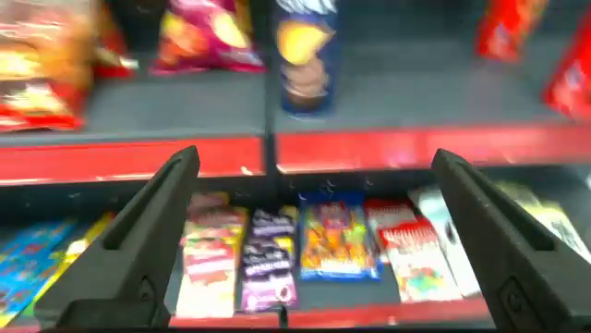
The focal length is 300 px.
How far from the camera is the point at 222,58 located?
0.442 metres

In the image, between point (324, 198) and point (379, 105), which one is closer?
point (379, 105)

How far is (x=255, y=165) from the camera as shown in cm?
31.6

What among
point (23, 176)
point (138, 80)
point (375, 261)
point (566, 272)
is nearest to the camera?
point (566, 272)

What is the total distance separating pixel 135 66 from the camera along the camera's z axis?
0.472 m

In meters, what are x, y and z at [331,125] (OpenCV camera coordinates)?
(0.035, -0.050, 0.316)

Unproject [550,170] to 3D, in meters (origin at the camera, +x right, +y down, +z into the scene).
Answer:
(0.681, -0.005, 0.807)

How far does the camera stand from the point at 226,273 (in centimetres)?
61.5

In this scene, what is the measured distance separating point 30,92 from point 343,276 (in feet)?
1.856

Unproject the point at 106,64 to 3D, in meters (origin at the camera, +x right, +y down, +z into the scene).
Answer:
(-0.290, -0.163, 0.443)

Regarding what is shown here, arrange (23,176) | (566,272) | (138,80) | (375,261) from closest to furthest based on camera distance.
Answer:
(566,272) → (23,176) → (138,80) → (375,261)

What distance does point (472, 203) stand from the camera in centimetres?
9.8

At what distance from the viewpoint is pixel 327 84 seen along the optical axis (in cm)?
31.3

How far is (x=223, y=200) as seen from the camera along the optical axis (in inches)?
30.37

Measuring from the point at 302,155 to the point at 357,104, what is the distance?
0.326 feet

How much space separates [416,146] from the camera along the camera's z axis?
319 mm

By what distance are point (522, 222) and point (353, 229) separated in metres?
0.617

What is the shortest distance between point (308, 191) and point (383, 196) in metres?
0.211

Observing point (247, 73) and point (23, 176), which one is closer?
point (23, 176)

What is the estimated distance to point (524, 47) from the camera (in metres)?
0.524

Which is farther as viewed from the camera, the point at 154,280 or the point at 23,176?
the point at 23,176

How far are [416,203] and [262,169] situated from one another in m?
0.548

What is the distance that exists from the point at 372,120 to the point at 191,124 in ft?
0.646
